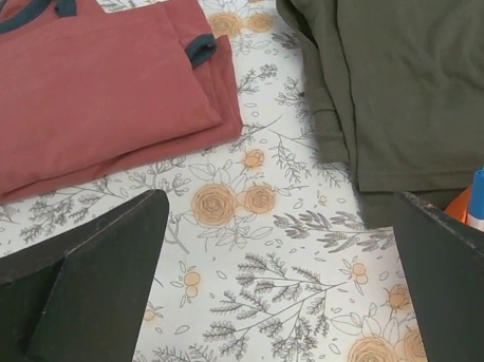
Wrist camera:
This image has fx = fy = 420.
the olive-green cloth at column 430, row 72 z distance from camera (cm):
39.7
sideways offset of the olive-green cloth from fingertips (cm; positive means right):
14.2
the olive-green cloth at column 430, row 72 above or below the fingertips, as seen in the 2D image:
above
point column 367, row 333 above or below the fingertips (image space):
below
